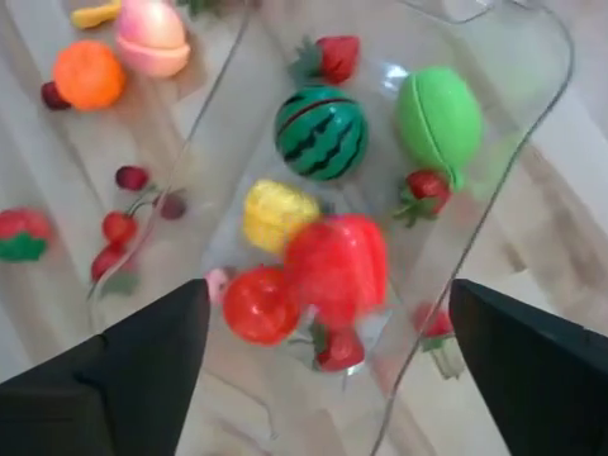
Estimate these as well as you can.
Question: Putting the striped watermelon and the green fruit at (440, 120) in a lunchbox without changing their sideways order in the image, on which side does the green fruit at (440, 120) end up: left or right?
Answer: right

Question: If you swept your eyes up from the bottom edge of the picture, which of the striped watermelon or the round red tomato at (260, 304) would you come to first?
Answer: the round red tomato

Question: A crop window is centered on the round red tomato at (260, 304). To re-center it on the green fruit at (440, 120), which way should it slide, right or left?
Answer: right

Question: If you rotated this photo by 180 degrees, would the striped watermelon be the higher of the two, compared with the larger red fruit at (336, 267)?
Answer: no

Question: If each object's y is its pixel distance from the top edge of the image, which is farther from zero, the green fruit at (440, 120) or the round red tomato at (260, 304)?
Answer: the round red tomato

